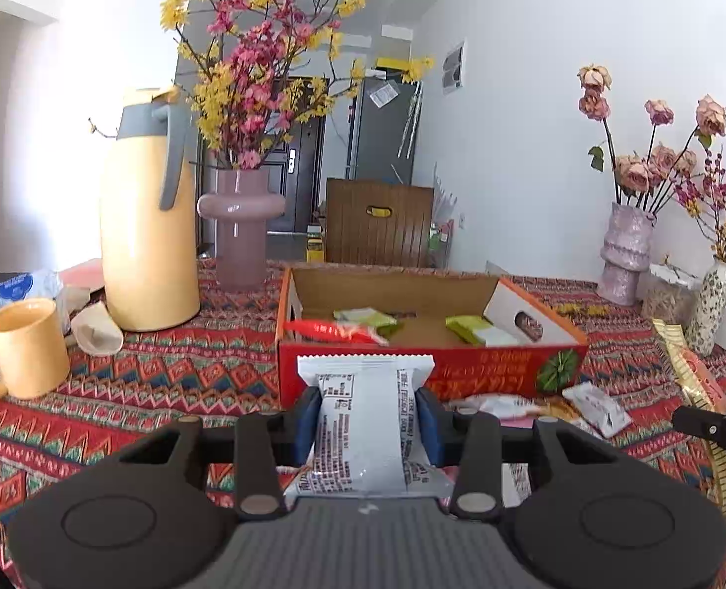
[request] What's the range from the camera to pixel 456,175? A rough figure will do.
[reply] 218 cm
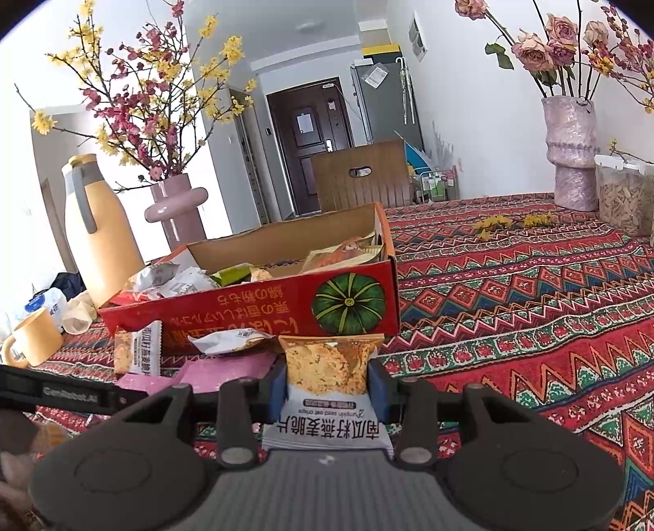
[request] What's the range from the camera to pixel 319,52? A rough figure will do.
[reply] 334 cm
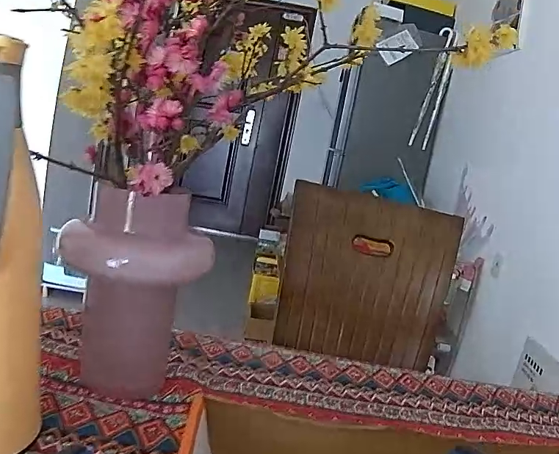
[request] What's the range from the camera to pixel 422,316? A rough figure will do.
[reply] 124 cm
